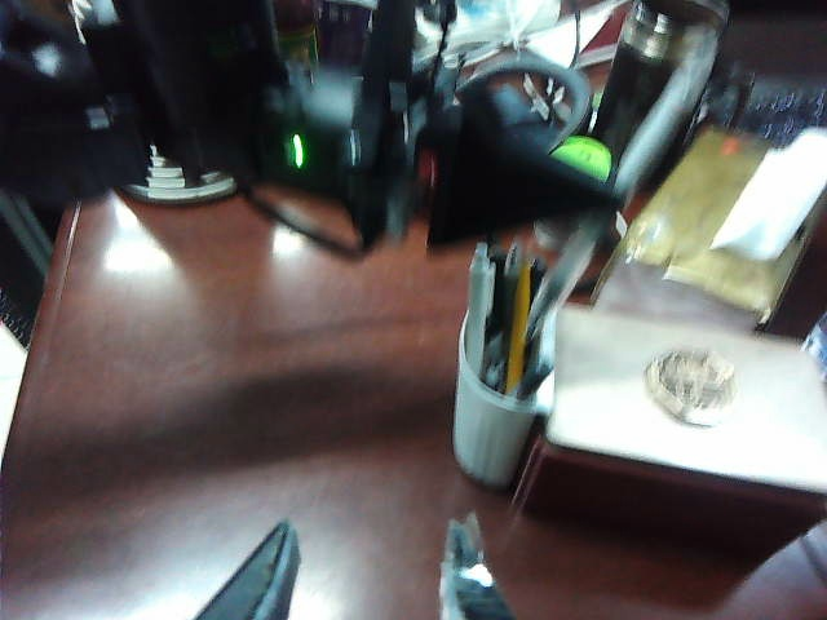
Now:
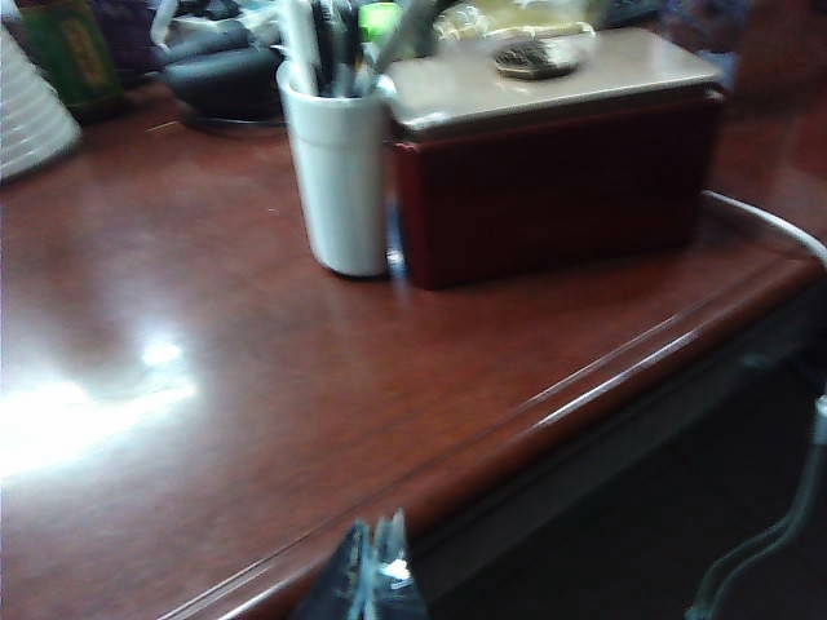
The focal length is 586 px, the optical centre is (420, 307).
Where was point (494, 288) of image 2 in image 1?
[577, 537]
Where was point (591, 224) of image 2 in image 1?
[680, 526]
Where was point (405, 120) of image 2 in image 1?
[548, 433]
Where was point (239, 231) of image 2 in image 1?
[389, 361]
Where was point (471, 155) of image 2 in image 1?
[594, 471]
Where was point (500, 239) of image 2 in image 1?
[597, 510]
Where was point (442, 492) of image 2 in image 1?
out of view
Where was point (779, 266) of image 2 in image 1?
out of view
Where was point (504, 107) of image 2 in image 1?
[637, 455]
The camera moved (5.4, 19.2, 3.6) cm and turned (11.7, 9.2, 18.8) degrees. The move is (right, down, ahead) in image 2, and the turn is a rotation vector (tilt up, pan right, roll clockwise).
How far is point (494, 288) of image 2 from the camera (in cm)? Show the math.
In image 1: (577, 537)
Lens distortion: small
Without the rotation = (577, 537) rotated by (-11.7, -9.2, -18.8) degrees = (580, 620)
Parallax in y = 620 - 288 = 332 px
Pixels from centre = 620 - 307 = 313 px
Depth = (focal length * move down - pixels from centre * move ahead) / parallax = (586 * 19.2 - 313 * 3.6) / 332 = (11251.2 - 1126.8) / 332 = 10124.4 / 332 = 30.5 cm
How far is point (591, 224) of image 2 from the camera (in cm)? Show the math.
In image 1: (680, 526)
Lens distortion: small
Without the rotation = (680, 526) rotated by (-11.7, -9.2, -18.8) degrees = (668, 566)
Parallax in y = 566 - 224 = 342 px
Pixels from centre = 566 - 307 = 259 px
Depth = (focal length * move down - pixels from centre * move ahead) / parallax = (586 * 19.2 - 259 * 3.6) / 342 = (11251.2 - 932.4) / 342 = 10318.8 / 342 = 30.2 cm
